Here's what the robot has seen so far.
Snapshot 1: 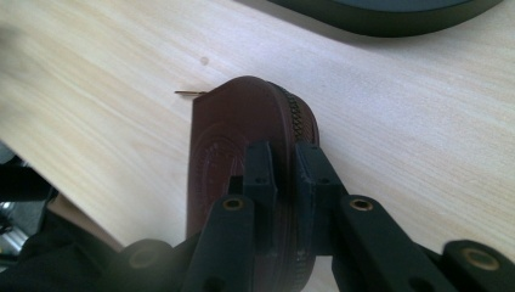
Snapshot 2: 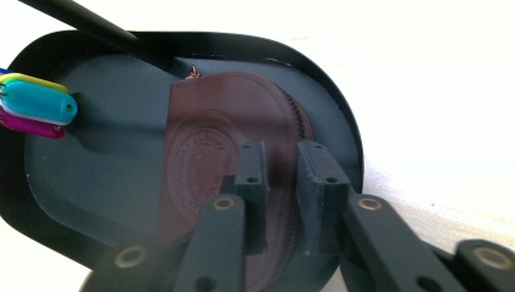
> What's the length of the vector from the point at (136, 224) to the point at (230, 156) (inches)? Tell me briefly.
Best guess: 4.2 inches.
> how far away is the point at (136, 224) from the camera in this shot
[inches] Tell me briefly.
Its depth is about 7.5 inches.
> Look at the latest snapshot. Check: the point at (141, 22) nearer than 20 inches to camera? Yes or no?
yes
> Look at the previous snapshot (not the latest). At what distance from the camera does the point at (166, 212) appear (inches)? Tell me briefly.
7.4 inches.
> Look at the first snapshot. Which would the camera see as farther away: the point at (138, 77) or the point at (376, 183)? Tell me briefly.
That would be the point at (138, 77).
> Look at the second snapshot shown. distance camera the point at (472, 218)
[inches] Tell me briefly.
Approximately 4.9 inches.
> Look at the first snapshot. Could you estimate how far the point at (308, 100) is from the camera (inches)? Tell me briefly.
Roughly 6.3 inches from the viewpoint.
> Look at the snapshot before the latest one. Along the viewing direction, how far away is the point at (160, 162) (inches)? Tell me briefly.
Somewhere near 7.5 inches.
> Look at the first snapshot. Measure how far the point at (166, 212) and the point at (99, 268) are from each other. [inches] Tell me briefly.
Estimated: 5.4 inches.
